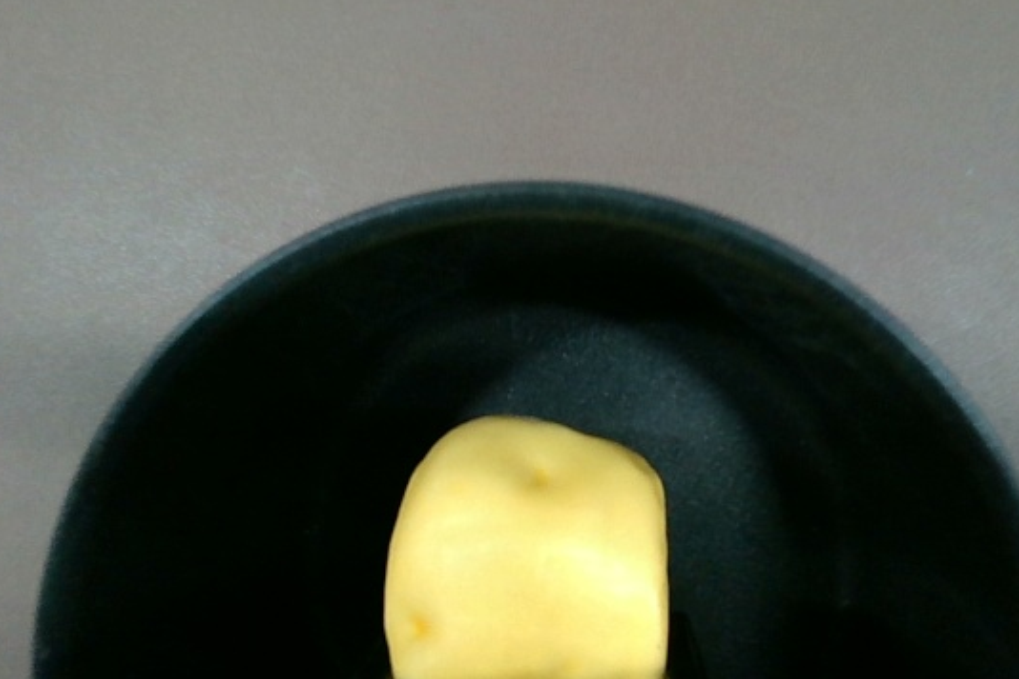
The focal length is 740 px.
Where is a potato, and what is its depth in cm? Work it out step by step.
Location: (527, 586)
Edge pixels: (386, 625), (666, 625)
Span in the image = 666 − 386 = 280 px
True span ≈ 4.9 cm
Depth = focal length × true span ÷ span in the image = 740 × 4.9 ÷ 280 = 13.0 cm
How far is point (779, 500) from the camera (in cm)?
20.0
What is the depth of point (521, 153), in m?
0.20
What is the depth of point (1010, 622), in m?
0.12
